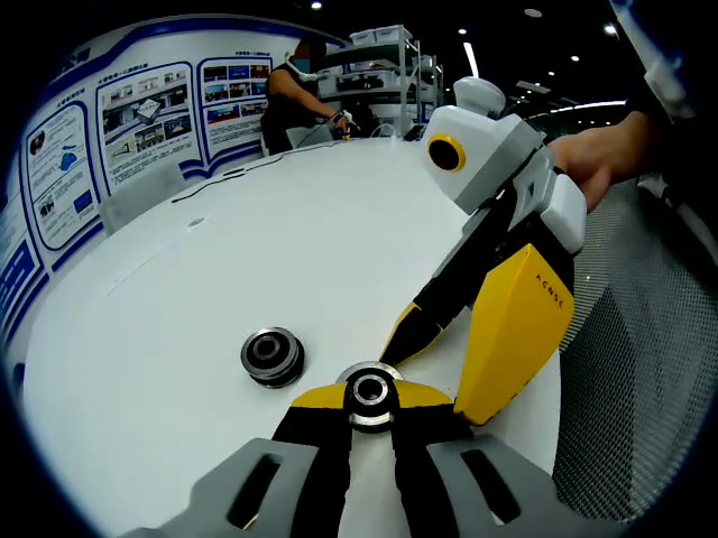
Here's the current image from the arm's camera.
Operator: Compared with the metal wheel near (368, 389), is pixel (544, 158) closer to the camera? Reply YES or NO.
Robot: YES
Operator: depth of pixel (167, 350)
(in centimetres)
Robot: Looks like 15.6 centimetres.
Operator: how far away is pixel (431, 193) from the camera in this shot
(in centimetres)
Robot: 42.9 centimetres from the camera.
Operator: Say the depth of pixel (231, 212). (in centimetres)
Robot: I'd say 42.0 centimetres.
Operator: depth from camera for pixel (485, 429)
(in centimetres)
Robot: About 10.8 centimetres from the camera.
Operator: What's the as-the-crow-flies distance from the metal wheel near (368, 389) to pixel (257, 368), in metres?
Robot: approx 0.071 metres
